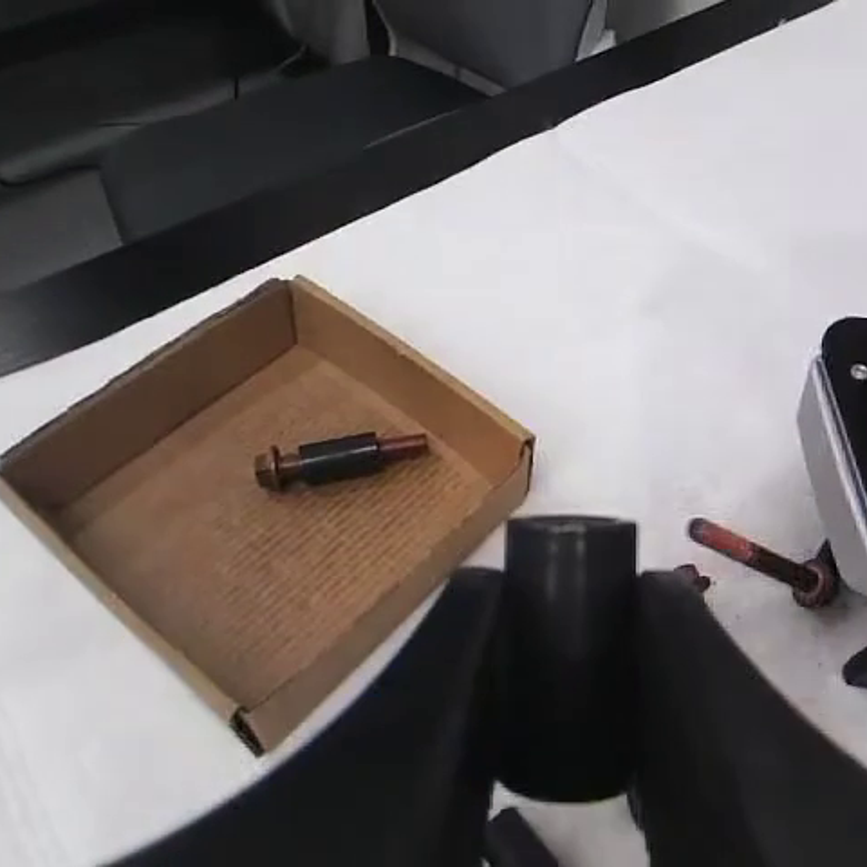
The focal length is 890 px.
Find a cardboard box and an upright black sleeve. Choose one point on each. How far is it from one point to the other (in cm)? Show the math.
Cardboard box: at (495, 421), depth ≈ 37.1 cm
Upright black sleeve: at (568, 678), depth ≈ 10.4 cm
Gap across the image ≈ 3.5 cm
Depth gap = 37.1 − 10.4 = 26.7 cm
Total distance = √(gap across the image² + depth gap²) = √(3.5² + 26.7²) = 26.9 cm
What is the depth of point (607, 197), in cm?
53.0
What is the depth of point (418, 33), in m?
1.121
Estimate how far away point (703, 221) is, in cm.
51.8
